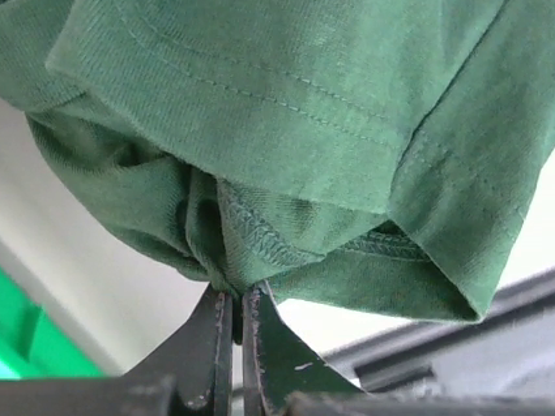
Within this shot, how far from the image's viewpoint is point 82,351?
27.4 centimetres

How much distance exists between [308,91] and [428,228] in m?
0.061

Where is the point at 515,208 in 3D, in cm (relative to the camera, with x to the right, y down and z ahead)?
(6.6, 0.0, 14.8)

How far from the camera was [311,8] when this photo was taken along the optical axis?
0.363 ft

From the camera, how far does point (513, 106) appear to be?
0.487ft

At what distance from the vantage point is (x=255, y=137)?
11.1 centimetres

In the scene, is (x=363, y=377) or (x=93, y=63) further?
(x=363, y=377)

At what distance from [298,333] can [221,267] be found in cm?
18.3

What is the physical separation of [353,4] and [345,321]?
8.73 inches

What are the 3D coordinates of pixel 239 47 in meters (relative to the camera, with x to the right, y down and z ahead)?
(-0.008, -0.035, 0.112)

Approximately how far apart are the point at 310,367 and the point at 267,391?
1.5 cm

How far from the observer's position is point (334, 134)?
118mm

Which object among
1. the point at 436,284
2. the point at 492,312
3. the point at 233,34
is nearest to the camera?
the point at 233,34

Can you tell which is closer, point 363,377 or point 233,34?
point 233,34

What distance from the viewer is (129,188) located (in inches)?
4.96

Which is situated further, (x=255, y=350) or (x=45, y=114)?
(x=45, y=114)

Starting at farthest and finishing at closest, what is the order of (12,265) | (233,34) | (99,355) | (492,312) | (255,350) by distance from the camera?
(492,312), (99,355), (12,265), (233,34), (255,350)

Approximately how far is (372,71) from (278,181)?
3.3 cm

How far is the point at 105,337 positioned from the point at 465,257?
0.201 meters

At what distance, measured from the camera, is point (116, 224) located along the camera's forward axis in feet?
0.429

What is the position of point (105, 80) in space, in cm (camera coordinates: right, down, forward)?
(-3.6, -2.6, 10.3)

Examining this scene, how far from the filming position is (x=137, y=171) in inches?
4.92

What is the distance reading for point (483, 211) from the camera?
0.489 feet
